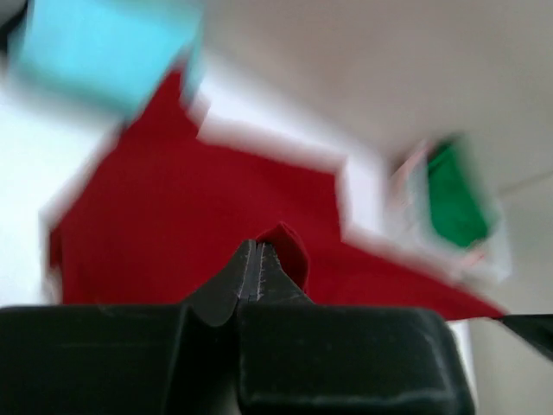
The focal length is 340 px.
(1) Is the camera closer to the spot at pixel column 135, row 83 than to the spot at pixel column 48, row 229? Reply YES or NO.
Solution: NO.
(2) Is the camera closer to the spot at pixel column 418, row 149 than to the spot at pixel column 114, row 89? Reply YES or NO.
Solution: NO.
(3) Is the camera closer to the spot at pixel column 92, row 365 than to the spot at pixel column 312, row 125? Reply YES or NO.
Solution: YES.
(4) Please estimate how far the spot at pixel column 48, row 229 lies from the spot at pixel column 114, row 89.
Solution: 0.222 metres.
(5) At what distance from the camera does the spot at pixel column 521, row 377 appear?
Solution: 0.738 metres.
(6) How far is it from the spot at pixel column 418, row 149 over to the spot at pixel column 92, row 365?
Solution: 0.910 metres.
